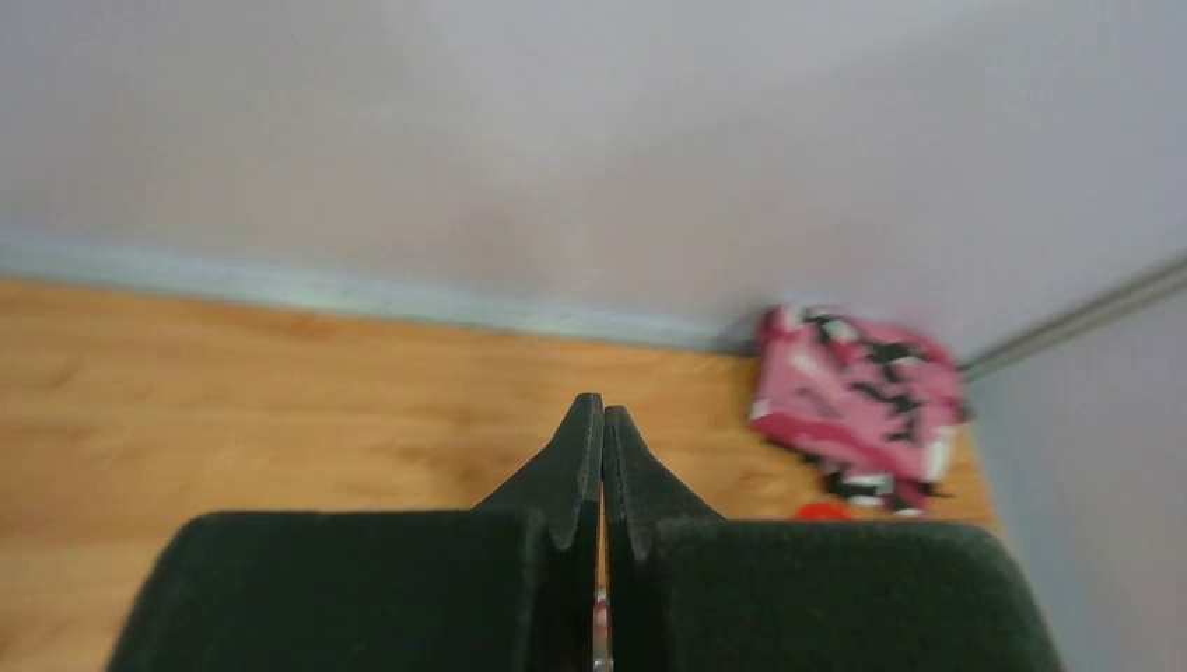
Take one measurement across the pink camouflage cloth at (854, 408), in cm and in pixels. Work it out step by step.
Real size ~ 21.5 cm
Edge pixels: (833, 491), (877, 322)
Size in the image = sqrt((877 - 833)**2 + (491 - 322)**2) = 175 px
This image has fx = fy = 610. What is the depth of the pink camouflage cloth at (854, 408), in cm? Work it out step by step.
Depth = focal length * real size / size in the image = 610 * 21.5 / 175 = 74.9 cm
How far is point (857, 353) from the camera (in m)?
0.704
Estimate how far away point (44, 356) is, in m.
0.481
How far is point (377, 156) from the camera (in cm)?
45.1
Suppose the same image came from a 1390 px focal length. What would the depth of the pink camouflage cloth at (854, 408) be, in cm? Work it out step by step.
Depth = focal length * real size / size in the image = 1390 * 21.5 / 175 = 170.8 cm
